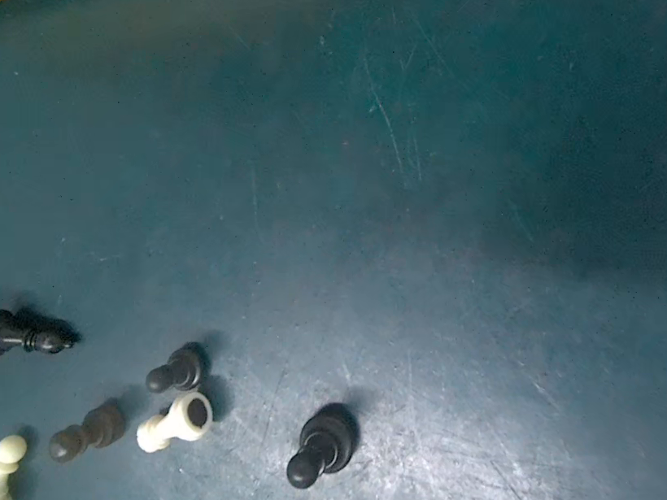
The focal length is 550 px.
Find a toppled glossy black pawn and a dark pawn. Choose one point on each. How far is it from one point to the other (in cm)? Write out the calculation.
Toppled glossy black pawn: pixel (181, 375), depth ~ 22.1 cm
Dark pawn: pixel (328, 439), depth ~ 20.6 cm
Offset in the image plane ~ 6.4 cm
Depth offset = 22.1 - 20.6 = 1.5 cm
Total distance = sqrt(offset in the image plane**2 + depth offset**2) = sqrt(6.4**2 + 1.5**2) = 6.6 cm
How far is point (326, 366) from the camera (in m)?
0.217
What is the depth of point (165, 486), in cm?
23.5
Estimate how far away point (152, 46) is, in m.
0.232
